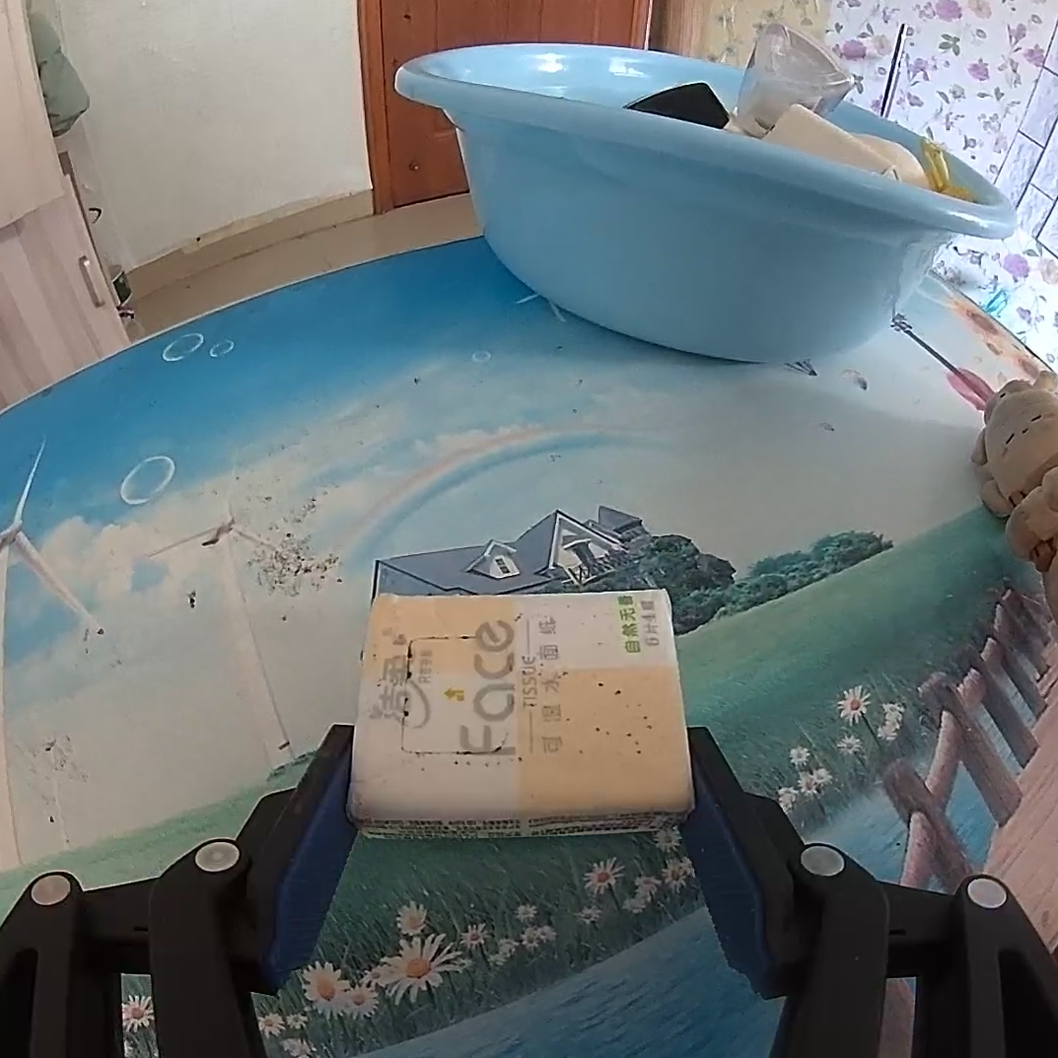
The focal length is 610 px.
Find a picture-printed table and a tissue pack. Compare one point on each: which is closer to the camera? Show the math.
Picture-printed table: at (215, 533), depth ≈ 16.1 cm
Tissue pack: at (522, 711), depth ≈ 10.8 cm
Comparison: 10.8 < 16.1
Closer: tissue pack
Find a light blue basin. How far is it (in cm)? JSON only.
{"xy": [659, 255], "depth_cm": 16.1}
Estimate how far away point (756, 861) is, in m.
0.075
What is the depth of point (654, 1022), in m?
0.094
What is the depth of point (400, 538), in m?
0.160
